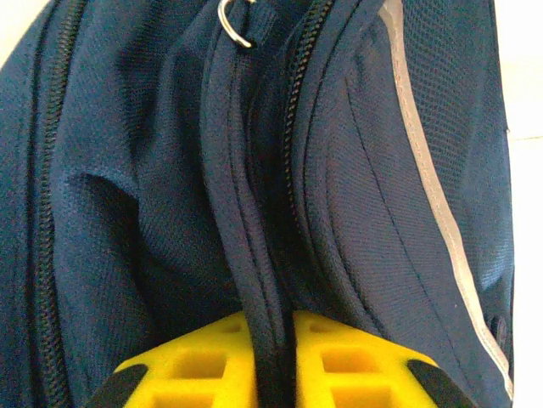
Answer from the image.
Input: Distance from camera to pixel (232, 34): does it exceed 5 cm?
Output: Yes
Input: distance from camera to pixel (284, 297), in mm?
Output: Close to 84 mm.
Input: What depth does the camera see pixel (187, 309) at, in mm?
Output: I'd estimate 96 mm.
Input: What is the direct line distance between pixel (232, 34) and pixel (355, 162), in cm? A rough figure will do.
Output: roughly 5 cm
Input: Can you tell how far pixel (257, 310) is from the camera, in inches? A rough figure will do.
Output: It's roughly 3 in from the lens.
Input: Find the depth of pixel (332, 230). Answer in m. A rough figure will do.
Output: Maybe 0.09 m.
